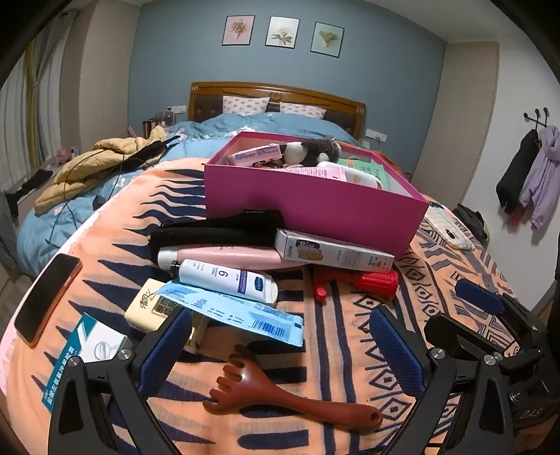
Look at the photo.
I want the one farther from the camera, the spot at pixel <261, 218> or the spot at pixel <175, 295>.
the spot at pixel <261, 218>

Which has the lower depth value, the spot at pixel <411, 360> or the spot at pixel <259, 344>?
the spot at pixel <411, 360>

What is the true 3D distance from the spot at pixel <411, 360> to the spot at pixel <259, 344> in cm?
14.4 centimetres

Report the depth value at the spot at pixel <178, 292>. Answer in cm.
17.2 centimetres

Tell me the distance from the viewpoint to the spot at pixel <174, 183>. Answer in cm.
39.8 centimetres

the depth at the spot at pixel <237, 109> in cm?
165.3 centimetres

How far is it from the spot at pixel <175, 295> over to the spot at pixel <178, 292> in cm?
0.7 centimetres

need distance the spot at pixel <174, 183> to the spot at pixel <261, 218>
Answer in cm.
28.1 centimetres

